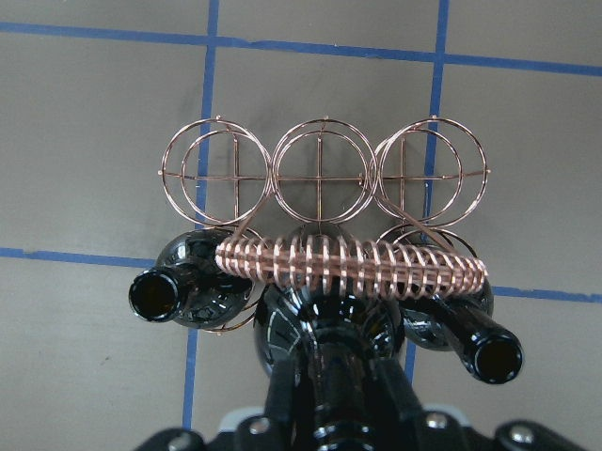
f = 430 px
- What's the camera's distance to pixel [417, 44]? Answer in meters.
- 0.449 m.
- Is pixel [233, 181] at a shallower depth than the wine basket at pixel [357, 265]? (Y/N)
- N.
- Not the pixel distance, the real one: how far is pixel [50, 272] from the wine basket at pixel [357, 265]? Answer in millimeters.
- 440 mm.
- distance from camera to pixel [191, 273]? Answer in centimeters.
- 23.9 cm.
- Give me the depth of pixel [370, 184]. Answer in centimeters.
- 43.8 cm.
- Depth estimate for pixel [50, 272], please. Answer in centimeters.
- 47.3 cm.
